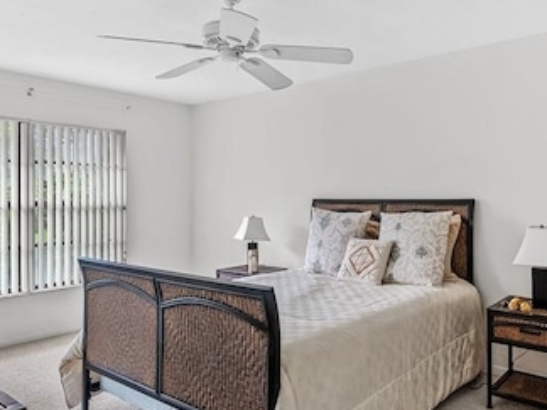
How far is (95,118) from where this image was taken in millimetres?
5208

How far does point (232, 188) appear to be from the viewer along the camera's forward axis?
559cm

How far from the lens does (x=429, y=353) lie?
292 centimetres

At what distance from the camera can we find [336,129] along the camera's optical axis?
178 inches

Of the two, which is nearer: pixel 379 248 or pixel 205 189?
pixel 379 248

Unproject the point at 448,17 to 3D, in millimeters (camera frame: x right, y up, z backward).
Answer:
(1116, 1192, -2954)

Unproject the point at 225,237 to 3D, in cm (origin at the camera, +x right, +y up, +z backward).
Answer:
(-53, -36, -572)

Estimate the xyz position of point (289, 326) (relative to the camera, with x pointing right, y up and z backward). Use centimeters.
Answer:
(9, -60, -243)

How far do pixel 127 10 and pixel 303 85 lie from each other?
215 cm

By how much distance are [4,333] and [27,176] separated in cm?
141

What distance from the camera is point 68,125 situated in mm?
4966

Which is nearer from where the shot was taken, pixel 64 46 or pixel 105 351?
pixel 105 351

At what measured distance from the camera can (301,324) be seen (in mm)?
2449

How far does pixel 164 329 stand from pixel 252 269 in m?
2.03

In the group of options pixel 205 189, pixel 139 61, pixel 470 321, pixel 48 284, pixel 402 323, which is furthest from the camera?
pixel 205 189

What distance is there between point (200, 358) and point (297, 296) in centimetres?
90

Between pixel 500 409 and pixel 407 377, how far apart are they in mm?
827

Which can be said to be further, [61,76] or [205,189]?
[205,189]

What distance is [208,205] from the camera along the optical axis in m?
5.91

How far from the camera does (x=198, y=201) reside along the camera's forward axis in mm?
6043

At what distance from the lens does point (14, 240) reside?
4.65 m

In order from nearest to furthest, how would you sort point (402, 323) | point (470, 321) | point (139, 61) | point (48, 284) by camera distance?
point (402, 323)
point (470, 321)
point (139, 61)
point (48, 284)

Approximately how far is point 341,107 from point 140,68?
71.5 inches
